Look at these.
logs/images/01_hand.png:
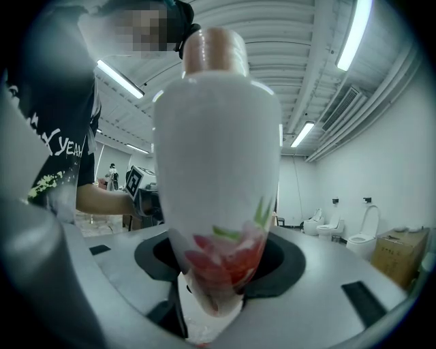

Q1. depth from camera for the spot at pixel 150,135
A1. 382 cm

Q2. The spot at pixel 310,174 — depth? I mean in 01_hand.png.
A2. 335 cm

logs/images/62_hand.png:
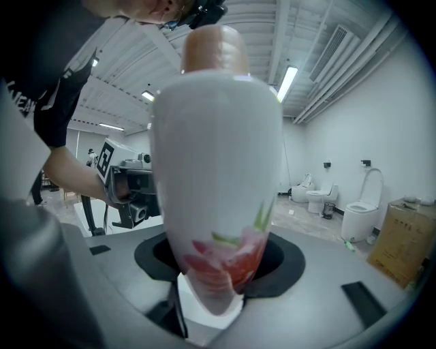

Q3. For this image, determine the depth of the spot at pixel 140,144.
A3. 496 cm

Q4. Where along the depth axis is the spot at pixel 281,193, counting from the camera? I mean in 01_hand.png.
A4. 367 cm

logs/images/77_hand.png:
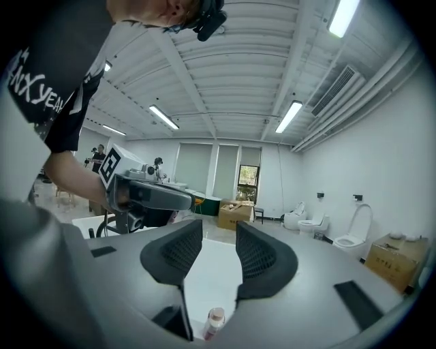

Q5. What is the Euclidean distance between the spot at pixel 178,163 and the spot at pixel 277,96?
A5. 434 cm

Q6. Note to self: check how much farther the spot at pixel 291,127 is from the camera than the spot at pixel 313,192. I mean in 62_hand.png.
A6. 127 cm

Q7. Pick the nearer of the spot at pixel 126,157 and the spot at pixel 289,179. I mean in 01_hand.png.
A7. the spot at pixel 289,179

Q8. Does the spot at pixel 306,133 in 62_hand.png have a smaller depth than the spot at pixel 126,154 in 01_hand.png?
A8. yep

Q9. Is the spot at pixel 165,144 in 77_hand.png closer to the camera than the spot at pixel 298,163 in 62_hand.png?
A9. nope

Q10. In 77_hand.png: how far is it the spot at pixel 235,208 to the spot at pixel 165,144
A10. 445 cm

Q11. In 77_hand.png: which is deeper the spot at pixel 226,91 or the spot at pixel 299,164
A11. the spot at pixel 299,164

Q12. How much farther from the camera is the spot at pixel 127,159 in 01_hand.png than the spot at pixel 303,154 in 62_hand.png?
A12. 198 cm

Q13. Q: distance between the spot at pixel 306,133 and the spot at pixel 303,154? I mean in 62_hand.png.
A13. 83 cm

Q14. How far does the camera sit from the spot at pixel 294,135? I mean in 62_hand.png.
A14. 316 cm

